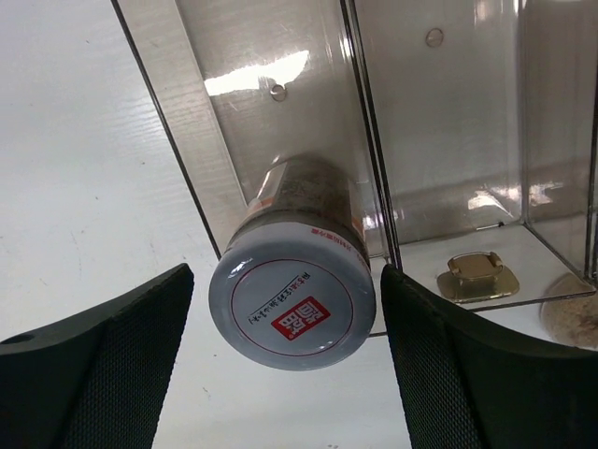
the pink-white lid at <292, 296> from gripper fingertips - 22mm
